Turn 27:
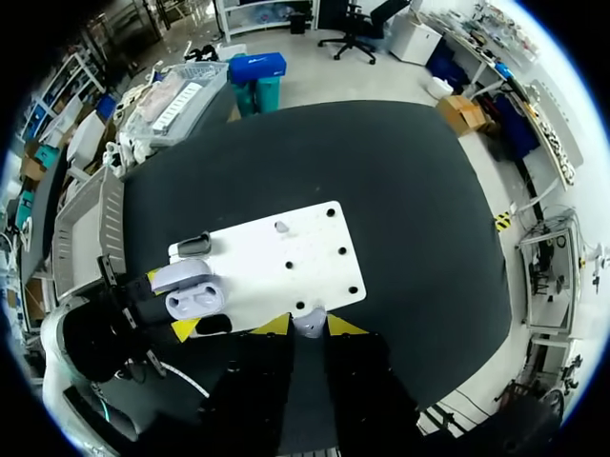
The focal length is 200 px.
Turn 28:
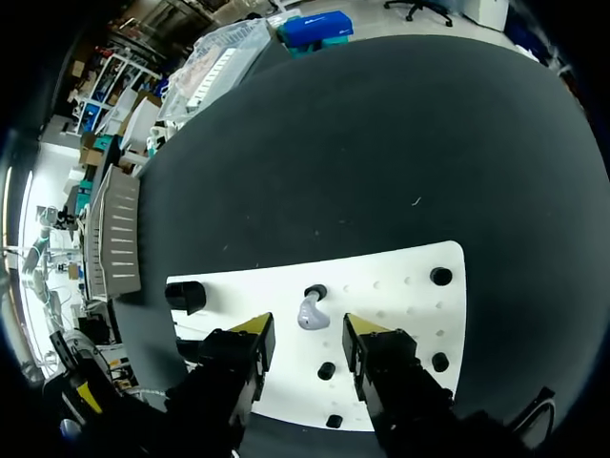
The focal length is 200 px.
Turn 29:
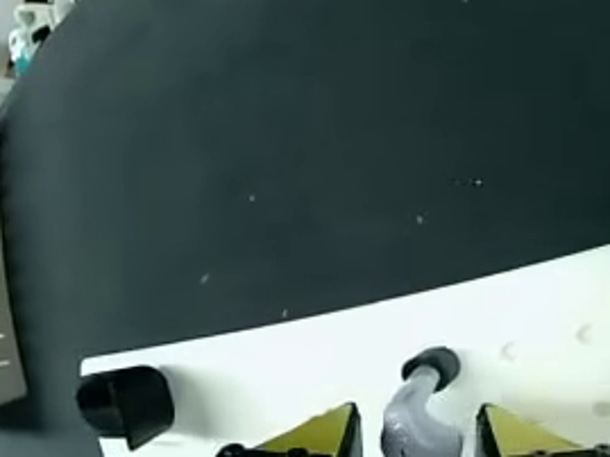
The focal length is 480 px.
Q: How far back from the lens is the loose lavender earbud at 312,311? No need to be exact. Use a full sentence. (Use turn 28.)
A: The camera sees the loose lavender earbud at 312,311 at a depth of 10 centimetres.
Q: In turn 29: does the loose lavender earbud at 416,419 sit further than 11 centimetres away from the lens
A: no
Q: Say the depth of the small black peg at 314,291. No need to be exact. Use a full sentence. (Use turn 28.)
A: The range from the camera to the small black peg at 314,291 is 12 centimetres.
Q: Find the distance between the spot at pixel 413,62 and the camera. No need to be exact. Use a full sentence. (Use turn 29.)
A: The spot at pixel 413,62 sits 13 centimetres from the camera.
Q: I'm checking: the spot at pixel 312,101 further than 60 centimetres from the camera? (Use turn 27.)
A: yes
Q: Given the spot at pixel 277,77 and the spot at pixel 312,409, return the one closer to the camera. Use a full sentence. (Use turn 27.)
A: Between the spot at pixel 277,77 and the spot at pixel 312,409, the one more in the foreground is the spot at pixel 312,409.
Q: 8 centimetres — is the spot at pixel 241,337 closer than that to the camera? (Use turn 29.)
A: no
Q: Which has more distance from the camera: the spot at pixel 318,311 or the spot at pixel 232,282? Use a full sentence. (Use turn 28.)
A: Comparing how far the spot at pixel 232,282 and the spot at pixel 318,311 are from the camera, the farther is the spot at pixel 232,282.
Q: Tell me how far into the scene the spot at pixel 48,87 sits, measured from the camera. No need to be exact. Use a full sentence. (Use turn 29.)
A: From the lens, the spot at pixel 48,87 is about 29 centimetres away.
